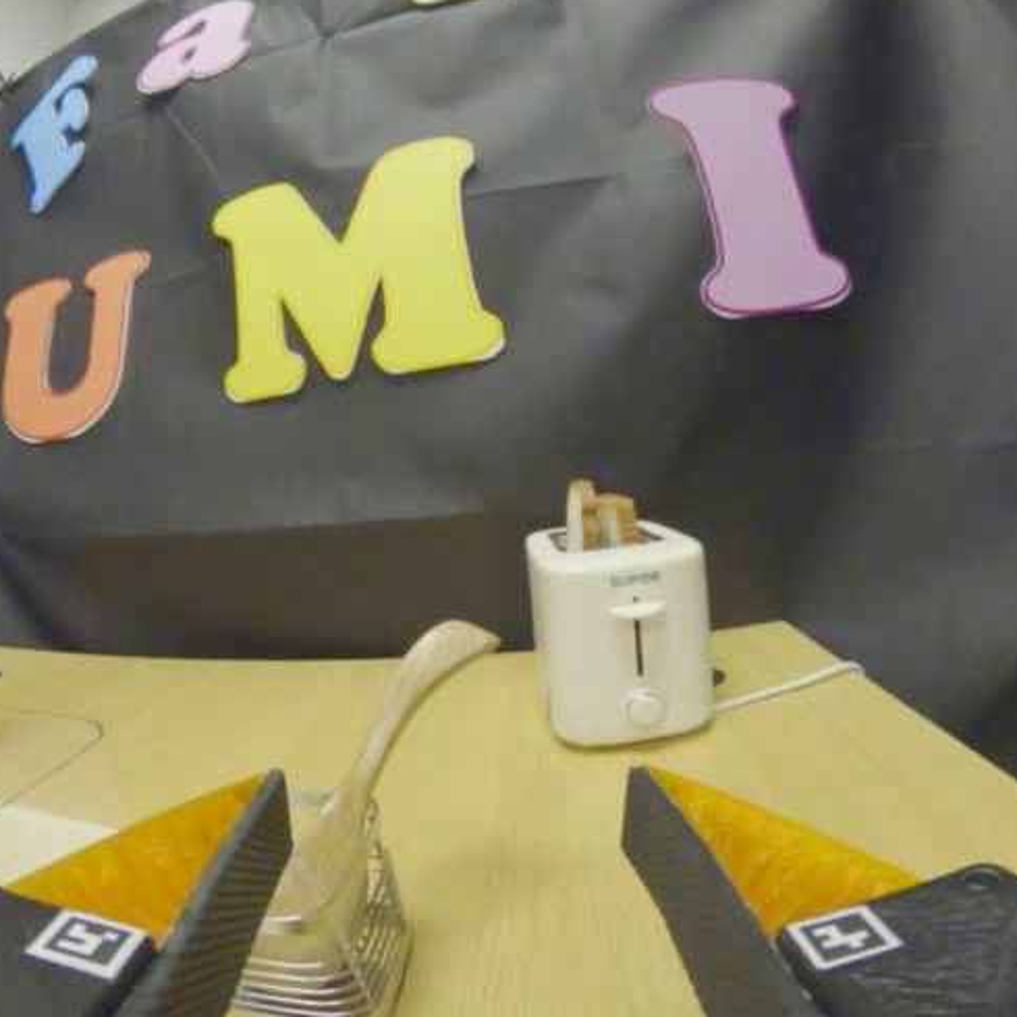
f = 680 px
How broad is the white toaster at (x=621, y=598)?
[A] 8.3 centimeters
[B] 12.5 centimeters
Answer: B
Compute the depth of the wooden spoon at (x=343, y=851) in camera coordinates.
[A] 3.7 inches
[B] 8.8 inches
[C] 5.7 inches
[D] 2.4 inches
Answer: B
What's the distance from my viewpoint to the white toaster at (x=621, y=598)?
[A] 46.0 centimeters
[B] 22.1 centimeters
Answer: A
